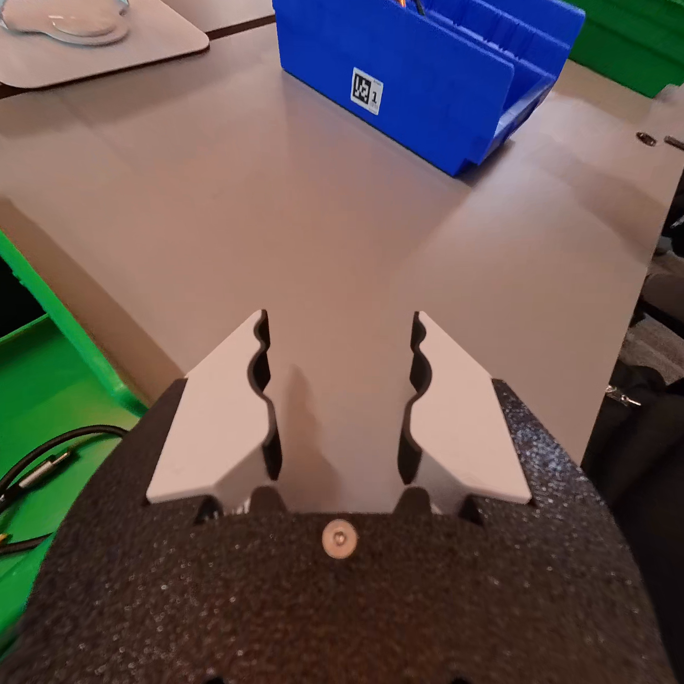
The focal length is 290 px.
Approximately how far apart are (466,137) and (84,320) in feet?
1.195

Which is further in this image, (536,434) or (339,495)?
(339,495)

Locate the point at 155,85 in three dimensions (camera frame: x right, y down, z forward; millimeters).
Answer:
(-203, -279, 312)

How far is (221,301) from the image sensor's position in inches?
8.59

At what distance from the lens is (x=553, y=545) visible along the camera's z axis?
0.053 meters

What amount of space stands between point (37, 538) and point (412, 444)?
0.618 ft

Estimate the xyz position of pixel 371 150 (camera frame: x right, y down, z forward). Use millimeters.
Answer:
(34, -216, 324)

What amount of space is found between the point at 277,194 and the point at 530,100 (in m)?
0.305

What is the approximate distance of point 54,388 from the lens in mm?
174

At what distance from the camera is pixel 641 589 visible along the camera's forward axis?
0.048 m

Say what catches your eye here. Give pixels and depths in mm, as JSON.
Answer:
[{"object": "bare table", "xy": [259, 222], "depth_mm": 256}, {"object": "blue bin", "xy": [407, 74], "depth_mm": 278}]

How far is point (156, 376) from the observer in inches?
7.40

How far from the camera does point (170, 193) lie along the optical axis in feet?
0.830

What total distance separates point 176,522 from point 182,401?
0.035 metres

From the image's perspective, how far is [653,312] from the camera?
34.8cm

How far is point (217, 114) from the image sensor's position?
30.7cm

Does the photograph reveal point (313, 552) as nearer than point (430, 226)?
Yes

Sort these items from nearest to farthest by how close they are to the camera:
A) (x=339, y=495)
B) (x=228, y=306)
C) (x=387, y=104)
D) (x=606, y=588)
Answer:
(x=606, y=588)
(x=339, y=495)
(x=228, y=306)
(x=387, y=104)
